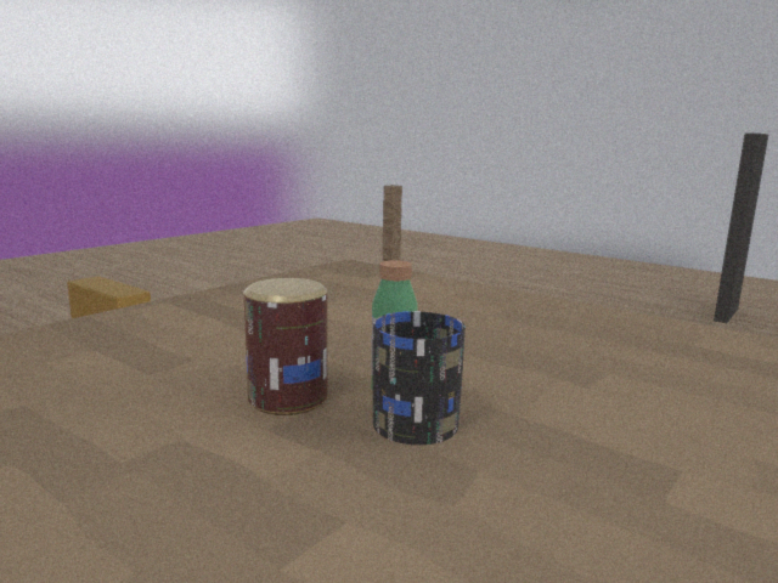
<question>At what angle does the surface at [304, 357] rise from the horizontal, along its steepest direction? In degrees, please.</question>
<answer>90</answer>
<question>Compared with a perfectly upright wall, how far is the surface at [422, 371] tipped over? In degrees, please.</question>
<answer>0</answer>
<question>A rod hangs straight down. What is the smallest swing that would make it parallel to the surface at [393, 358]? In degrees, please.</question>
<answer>0</answer>
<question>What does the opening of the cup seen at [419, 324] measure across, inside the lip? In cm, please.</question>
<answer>7.4</answer>
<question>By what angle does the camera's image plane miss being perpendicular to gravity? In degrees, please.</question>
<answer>75</answer>
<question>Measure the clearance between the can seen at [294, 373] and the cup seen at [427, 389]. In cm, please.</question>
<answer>5.0</answer>
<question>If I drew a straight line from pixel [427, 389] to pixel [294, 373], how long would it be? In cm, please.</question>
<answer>12.1</answer>
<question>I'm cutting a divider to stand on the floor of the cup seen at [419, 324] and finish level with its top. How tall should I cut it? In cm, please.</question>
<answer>8.7</answer>
